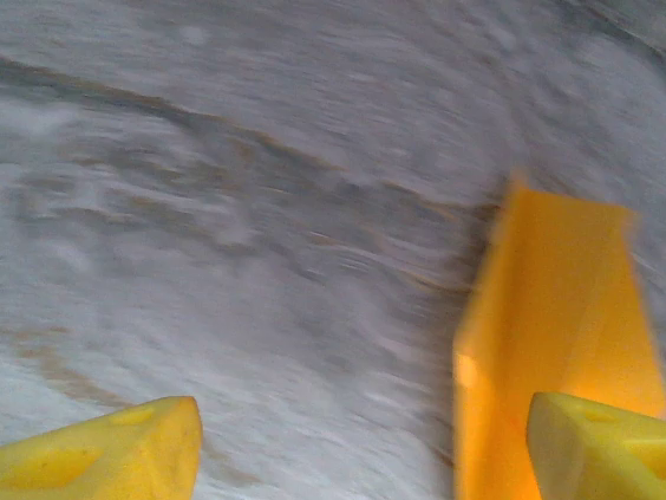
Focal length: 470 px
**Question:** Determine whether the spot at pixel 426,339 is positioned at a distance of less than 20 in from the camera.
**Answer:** yes

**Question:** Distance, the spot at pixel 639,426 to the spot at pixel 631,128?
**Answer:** 9.1 in

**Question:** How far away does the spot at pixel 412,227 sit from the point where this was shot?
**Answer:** 8.8 in

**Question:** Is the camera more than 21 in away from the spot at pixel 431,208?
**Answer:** no

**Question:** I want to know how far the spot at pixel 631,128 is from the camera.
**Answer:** 9.7 in

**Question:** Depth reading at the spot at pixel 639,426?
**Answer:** 2.8 in

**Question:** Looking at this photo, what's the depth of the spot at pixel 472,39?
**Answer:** 9.5 in

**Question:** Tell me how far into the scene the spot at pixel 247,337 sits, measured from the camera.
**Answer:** 8.1 in

